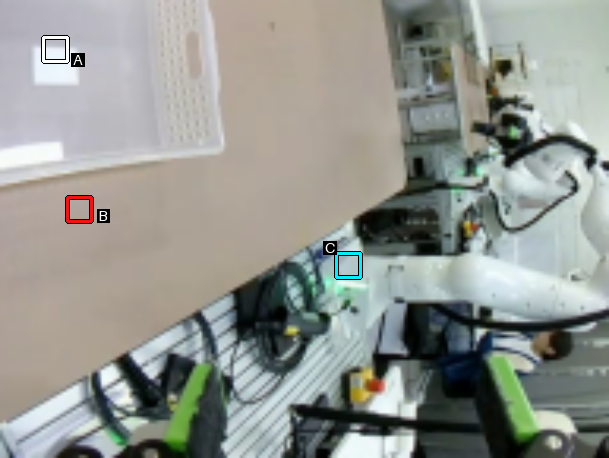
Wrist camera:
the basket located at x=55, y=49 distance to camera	38.3 centimetres.
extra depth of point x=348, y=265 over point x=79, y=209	72.8 centimetres.
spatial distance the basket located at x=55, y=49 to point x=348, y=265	88.0 centimetres.
